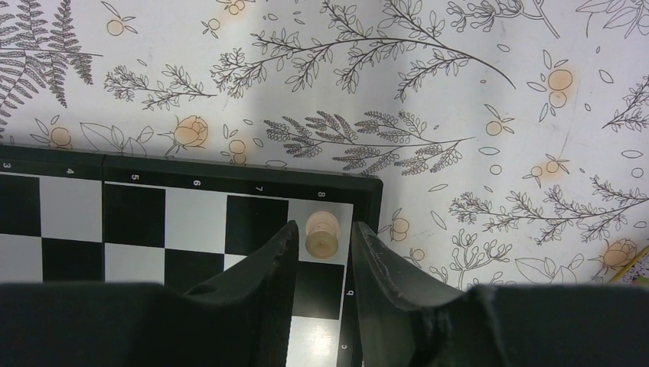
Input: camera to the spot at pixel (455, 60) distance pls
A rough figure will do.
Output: 17 centimetres.
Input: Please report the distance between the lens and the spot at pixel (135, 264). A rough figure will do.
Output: 17 centimetres.
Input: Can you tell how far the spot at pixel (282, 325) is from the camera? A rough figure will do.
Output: 10 centimetres.
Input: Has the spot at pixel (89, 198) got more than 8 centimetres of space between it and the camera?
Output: Yes.
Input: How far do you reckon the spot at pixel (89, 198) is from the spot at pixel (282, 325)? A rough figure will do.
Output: 14 centimetres.
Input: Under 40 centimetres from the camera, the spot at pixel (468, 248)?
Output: Yes.
